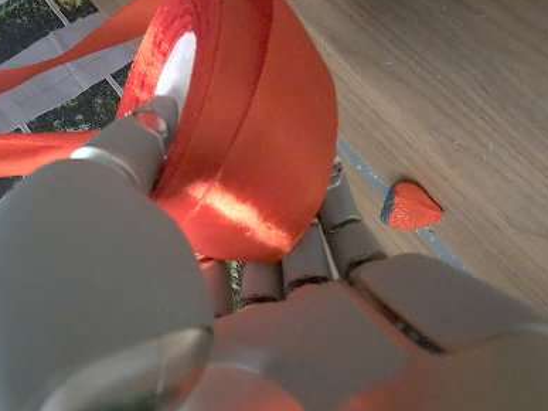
[INFO] estimated 3D distance, the small red toy strawberry located at <412, 204> to the surface at <221, 121> (inches): 10.9
[INFO] the surface at <337, 226> z-depth (inches): 5.0
[INFO] measured depth of the surface at <221, 121> (inches): 3.8
